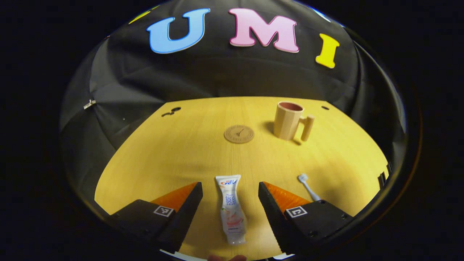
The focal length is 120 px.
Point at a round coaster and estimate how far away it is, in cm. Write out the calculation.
Pixel: (239, 133)
Edge pixels: (223, 134), (254, 134)
Size in pixels = 254 − 223 = 31 px
Actual size ≈ 9.4 cm
Distance from the camera = focal length × actual size / size in pixels = 120 × 9.4 / 31 = 36.4 cm
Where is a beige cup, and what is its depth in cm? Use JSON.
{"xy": [288, 119], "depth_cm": 28.4}
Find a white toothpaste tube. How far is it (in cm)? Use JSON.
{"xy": [231, 210], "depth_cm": 15.6}
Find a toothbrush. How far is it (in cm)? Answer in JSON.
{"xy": [308, 186], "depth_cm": 18.4}
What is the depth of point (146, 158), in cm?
27.0
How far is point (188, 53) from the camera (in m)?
0.393
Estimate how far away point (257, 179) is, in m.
0.223
